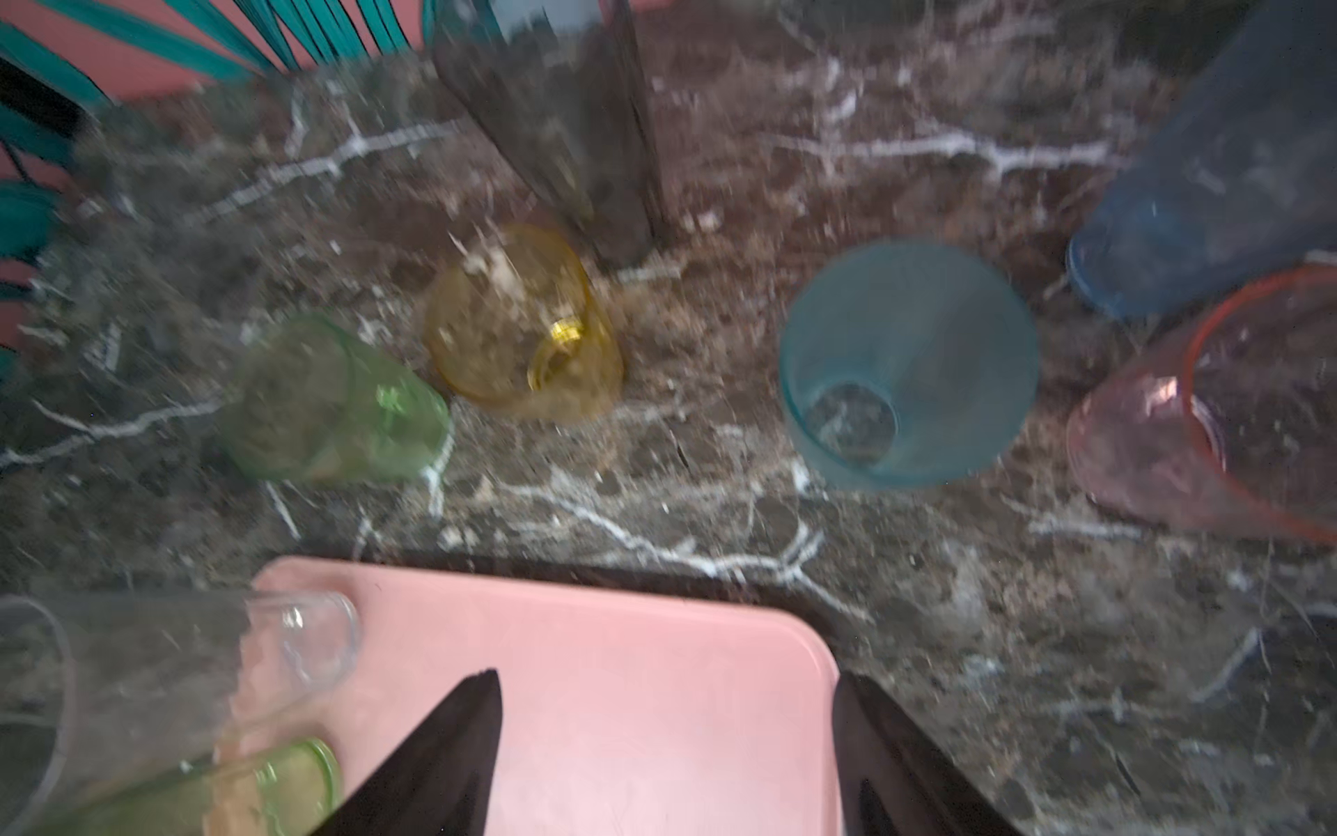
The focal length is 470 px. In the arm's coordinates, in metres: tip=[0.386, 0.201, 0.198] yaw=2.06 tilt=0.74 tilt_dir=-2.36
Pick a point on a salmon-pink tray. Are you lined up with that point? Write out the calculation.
Salmon-pink tray: pixel (666, 726)
Going straight down, the gripper lands at: (735, 609)
Gap right in the image ≈ -0.041 m
Gap up in the image ≈ -0.058 m
Image right, in the arm's axes = (cos(yaw), sin(yaw)) = (cos(2.06), sin(2.06)) = (-0.470, 0.883)
Image up, in the arm's axes = (-sin(yaw), cos(yaw)) = (-0.883, -0.470)
Move = gap right × image right + gap up × image up = -0.041 × (-0.470, 0.883) + (-0.058) × (-0.883, -0.470) = (0.070, -0.009) m
Goal = tip + move = (0.386, 0.201) + (0.070, -0.009) = (0.456, 0.192) m
Length of the move = √(0.070² + (-0.009)²) = 0.071 m
Lined up (within 0.02 m)? 0.071 ≥ 0.02, so no
